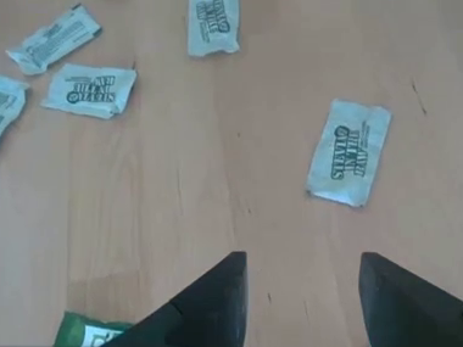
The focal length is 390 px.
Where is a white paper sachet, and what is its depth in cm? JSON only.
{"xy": [57, 38], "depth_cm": 27.0}
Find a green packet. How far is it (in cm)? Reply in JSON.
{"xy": [84, 334], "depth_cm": 19.9}
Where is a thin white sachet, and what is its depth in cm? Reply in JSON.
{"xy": [89, 90], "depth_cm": 25.2}
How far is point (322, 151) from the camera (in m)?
0.22
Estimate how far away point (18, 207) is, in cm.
23.1
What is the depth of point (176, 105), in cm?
24.0
